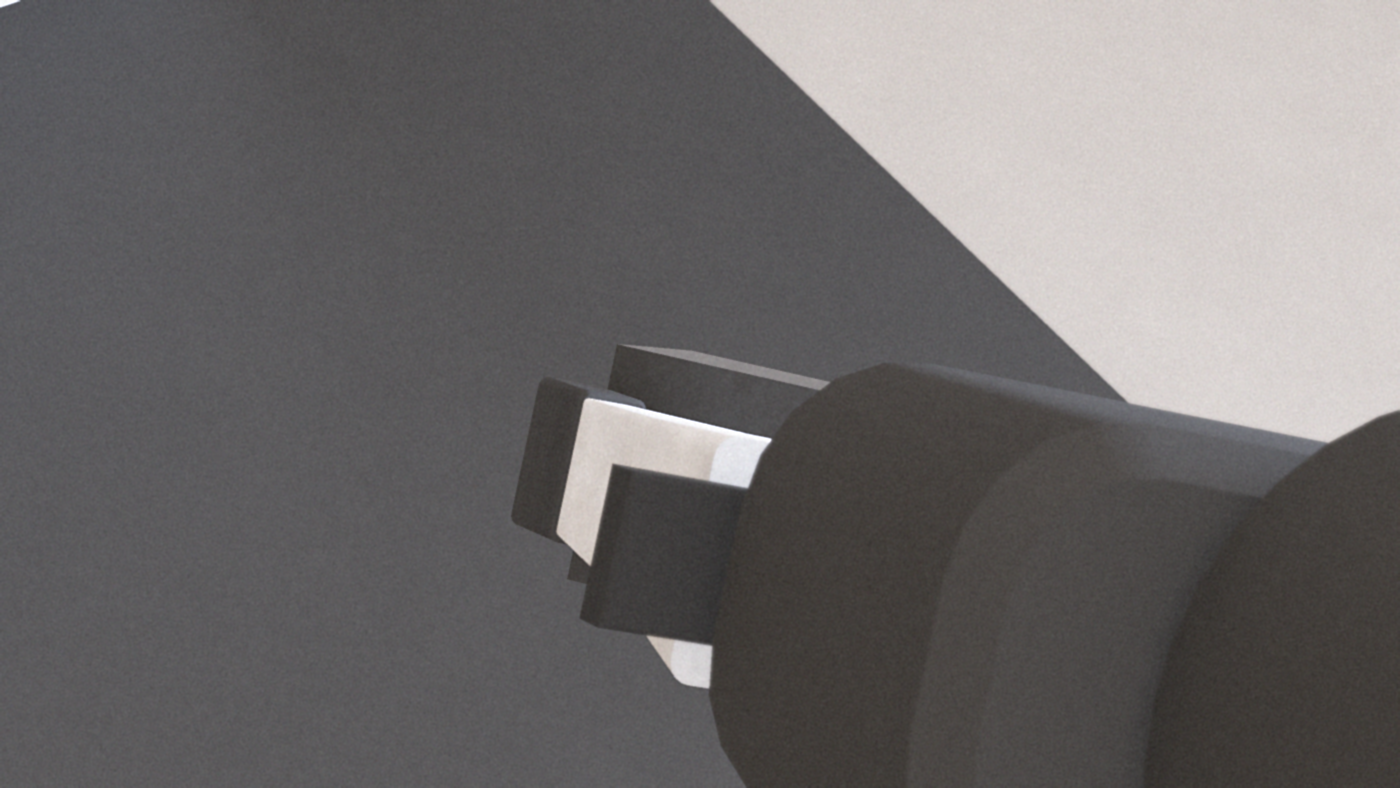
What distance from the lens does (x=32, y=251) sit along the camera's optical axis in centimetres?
101.3

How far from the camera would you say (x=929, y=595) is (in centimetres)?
37.7

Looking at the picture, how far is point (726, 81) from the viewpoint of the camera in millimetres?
1090

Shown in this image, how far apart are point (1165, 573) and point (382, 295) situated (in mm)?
649

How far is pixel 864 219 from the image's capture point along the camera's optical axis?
3.470 feet

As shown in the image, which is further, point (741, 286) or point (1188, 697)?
point (741, 286)

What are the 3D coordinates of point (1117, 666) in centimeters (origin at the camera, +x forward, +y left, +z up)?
(37.9, -3.8, -2.5)

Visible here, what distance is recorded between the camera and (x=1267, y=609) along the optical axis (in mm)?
367

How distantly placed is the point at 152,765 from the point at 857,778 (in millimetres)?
534

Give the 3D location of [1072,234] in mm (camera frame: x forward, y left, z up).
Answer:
(2324, -206, 88)

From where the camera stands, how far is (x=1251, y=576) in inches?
14.62

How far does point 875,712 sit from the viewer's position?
1.255ft

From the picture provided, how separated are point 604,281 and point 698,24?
10.6cm

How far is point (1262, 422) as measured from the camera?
2233 mm

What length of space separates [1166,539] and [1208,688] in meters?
0.016

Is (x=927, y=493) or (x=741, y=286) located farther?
(x=741, y=286)

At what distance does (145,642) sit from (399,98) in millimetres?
199

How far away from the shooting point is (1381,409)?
2.251 m

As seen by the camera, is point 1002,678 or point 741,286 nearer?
point 1002,678

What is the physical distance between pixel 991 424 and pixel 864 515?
0.015 m

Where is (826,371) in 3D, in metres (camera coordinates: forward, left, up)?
(1.016, -0.031, 0.005)
